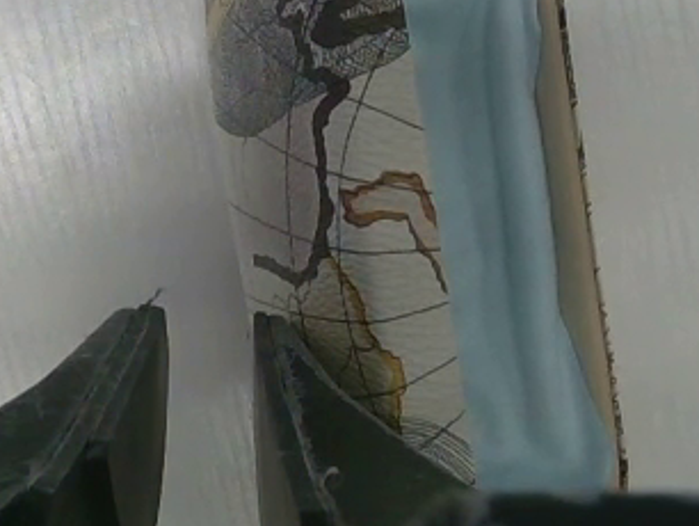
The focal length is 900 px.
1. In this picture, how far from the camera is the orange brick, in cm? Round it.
Not in the image
2. Say the depth of the light blue cloth. (Unit: cm) Round it.
19
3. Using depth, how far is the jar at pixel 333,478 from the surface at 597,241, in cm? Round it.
No jar visible
4. Tell me the distance between the camera and the surface at 158,58. (Unit: cm) Round it.
19
